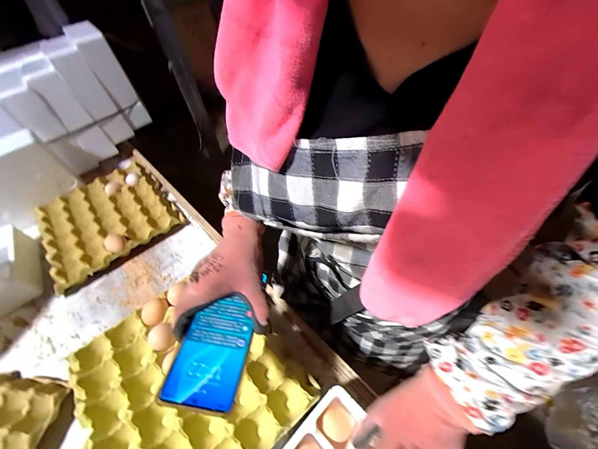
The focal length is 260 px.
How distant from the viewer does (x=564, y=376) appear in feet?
0.70

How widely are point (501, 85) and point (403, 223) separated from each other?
8.4cm

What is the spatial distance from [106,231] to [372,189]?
0.69m

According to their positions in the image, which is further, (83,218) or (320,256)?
(83,218)

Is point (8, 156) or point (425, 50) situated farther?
point (8, 156)

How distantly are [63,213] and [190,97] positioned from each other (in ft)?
4.30

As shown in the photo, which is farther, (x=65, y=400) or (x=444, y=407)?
(x=65, y=400)

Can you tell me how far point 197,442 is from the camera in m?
0.33

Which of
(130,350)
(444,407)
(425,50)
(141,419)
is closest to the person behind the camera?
(425,50)

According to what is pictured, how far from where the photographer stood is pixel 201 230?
0.65 metres

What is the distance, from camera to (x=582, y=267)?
215mm

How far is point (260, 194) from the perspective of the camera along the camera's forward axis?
9.53 inches

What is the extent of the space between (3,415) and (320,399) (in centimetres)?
50.2

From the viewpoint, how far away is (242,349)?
0.28m

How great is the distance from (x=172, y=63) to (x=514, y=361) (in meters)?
1.98

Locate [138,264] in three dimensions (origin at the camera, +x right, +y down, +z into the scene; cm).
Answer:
(-37.6, 9.4, 59.8)

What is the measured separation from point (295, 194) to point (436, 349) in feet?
0.71

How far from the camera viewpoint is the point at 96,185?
756 mm

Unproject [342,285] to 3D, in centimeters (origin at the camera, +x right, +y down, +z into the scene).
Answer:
(6.4, 9.1, 37.9)

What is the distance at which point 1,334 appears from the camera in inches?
20.23

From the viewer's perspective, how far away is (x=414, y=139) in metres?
0.16

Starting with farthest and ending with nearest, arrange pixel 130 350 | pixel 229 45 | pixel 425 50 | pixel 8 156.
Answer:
pixel 8 156, pixel 130 350, pixel 229 45, pixel 425 50

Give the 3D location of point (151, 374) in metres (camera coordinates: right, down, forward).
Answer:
(-0.231, 0.236, 0.401)
